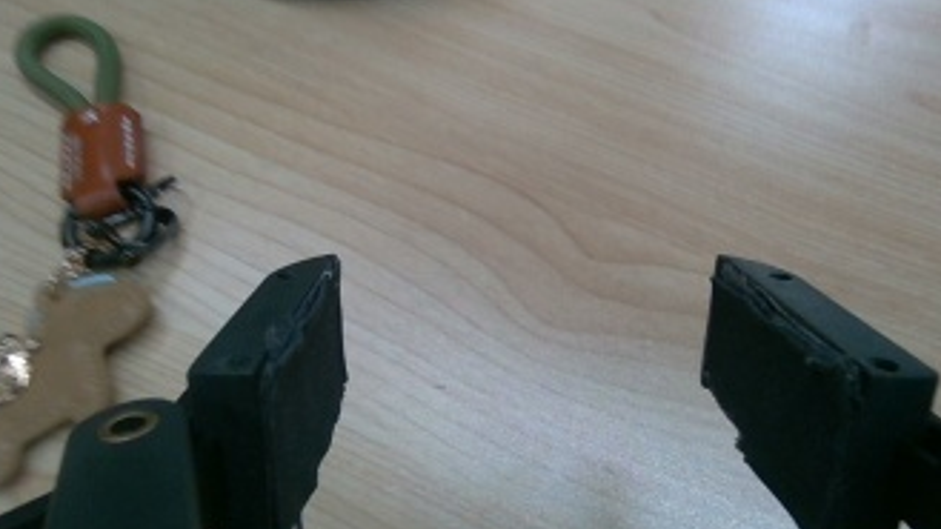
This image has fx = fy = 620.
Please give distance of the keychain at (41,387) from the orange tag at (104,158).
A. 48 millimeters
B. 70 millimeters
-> B
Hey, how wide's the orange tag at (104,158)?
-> 26 millimeters
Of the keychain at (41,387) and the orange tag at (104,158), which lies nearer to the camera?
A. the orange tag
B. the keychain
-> B
